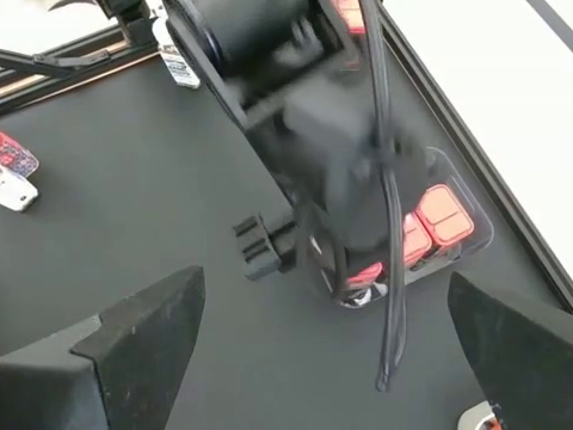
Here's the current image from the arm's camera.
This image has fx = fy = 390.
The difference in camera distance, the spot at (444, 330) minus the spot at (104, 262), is -75mm.
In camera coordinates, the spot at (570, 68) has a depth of 1503mm.
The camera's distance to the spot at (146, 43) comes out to 653mm.
